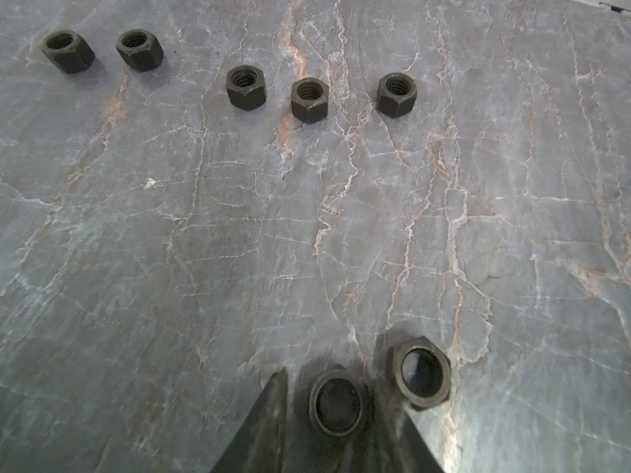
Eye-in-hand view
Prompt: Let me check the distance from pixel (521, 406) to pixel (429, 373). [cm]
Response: 3.6

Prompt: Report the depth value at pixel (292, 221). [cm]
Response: 12.8

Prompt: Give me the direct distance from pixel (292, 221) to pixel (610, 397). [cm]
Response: 14.4

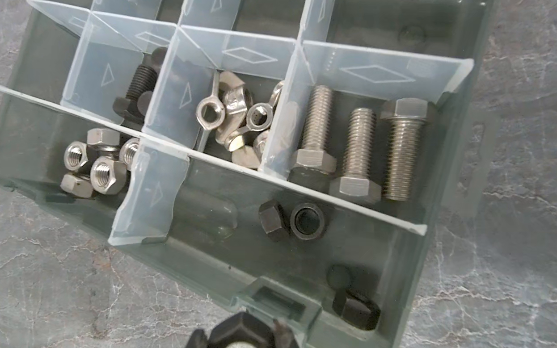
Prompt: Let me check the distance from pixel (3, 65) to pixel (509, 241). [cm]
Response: 44.8

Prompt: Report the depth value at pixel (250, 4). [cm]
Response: 22.0

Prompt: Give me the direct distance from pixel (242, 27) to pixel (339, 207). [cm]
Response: 13.8

